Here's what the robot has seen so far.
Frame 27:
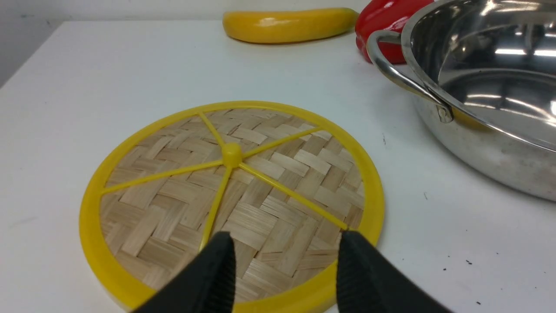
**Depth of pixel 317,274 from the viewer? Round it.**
24 centimeters

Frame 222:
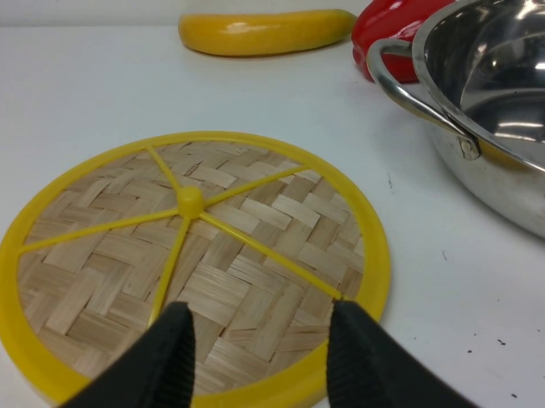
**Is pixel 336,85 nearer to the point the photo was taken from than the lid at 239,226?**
no

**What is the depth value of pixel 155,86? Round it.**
45 centimeters

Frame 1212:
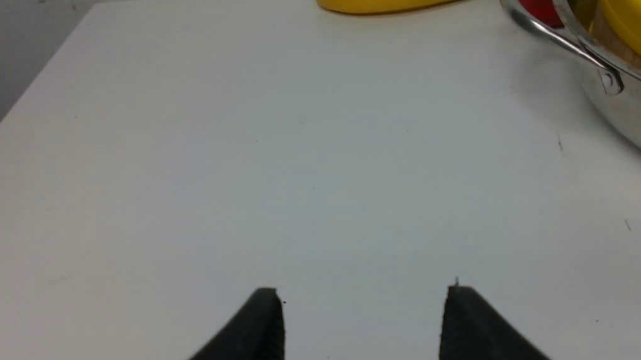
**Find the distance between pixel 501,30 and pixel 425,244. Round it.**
23 centimeters

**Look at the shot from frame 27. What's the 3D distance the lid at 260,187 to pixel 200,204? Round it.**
4 centimeters

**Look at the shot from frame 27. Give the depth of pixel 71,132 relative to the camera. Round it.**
36 centimeters

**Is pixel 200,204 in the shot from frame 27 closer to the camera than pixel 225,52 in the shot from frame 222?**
yes

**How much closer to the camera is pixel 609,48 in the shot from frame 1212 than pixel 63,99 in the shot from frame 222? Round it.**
11 centimeters

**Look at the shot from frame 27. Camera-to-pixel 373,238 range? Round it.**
26 centimeters

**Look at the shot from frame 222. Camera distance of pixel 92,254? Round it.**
27 centimeters

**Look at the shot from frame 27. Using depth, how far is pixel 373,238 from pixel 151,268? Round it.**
14 centimeters

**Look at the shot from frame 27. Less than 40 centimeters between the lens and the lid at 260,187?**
yes

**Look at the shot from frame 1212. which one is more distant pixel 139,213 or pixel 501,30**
pixel 501,30

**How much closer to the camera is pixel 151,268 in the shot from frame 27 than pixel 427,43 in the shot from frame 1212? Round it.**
20 centimeters

